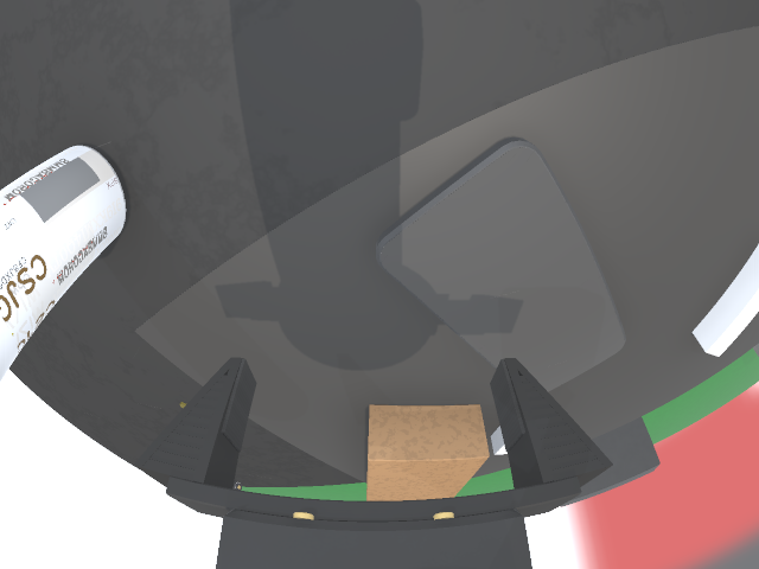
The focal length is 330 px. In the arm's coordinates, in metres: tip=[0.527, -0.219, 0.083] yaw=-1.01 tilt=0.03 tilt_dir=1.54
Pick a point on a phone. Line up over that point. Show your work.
Phone: at (508, 266)
Spot straight below the gripper: (375, 286)
Offset right in the image ≈ 0.055 m
Offset up in the image ≈ 0.020 m
Image right, in the arm's axes = (cos(yaw), sin(yaw)) = (cos(-1.01), sin(-1.01)) = (0.532, -0.847)
Image up, in the arm's axes = (-sin(yaw), cos(yaw)) = (0.847, 0.532)
Move = offset right * image right + offset up * image up = 0.055 * (0.532, -0.847) + 0.020 * (0.847, 0.532) = (0.046, -0.036) m
New position = tip + move = (0.527, -0.219) + (0.046, -0.036) = (0.573, -0.255) m
Distance to move = sqrt(0.046^2 + (-0.036)^2) = 0.058 m
Lined up already (within 0.02 m)? 0.058 >= 0.02, so no
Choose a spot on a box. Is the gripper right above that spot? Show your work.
Box: at (423, 451)
Spot straight below the gripper: (375, 286)
Offset right in the image ≈ 0.032 m
Offset up in the image ≈ -0.103 m
Image right, in the arm's axes = (cos(yaw), sin(yaw)) = (cos(-1.01), sin(-1.01)) = (0.532, -0.847)
Image up, in the arm's axes = (-sin(yaw), cos(yaw)) = (0.847, 0.532)
Move = offset right * image right + offset up * image up = 0.032 * (0.532, -0.847) + (-0.103) * (0.847, 0.532) = (-0.070, -0.082) m
New position = tip + move = (0.527, -0.219) + (-0.070, -0.082) = (0.457, -0.301) m
Distance to move = sqrt((-0.070)^2 + (-0.082)^2) = 0.108 m
Lined up (within 0.02 m)? 0.108 >= 0.02, so no
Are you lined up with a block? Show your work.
Block: at (732, 309)
Spot straight below the gripper: (375, 286)
Offset right in the image ≈ 0.258 m
Offset up in the image ≈ -0.003 m
Image right, in the arm's axes = (cos(yaw), sin(yaw)) = (cos(-1.01), sin(-1.01)) = (0.532, -0.847)
Image up, in the arm's axes = (-sin(yaw), cos(yaw)) = (0.847, 0.532)
Move = offset right * image right + offset up * image up = 0.258 * (0.532, -0.847) + (-0.003) * (0.847, 0.532) = (0.135, -0.220) m
New position = tip + move = (0.527, -0.219) + (0.135, -0.220) = (0.662, -0.439) m
Distance to move = sqrt(0.135^2 + (-0.220)^2) = 0.258 m
Lined up (within 0.02 m)? 0.258 >= 0.02, so no
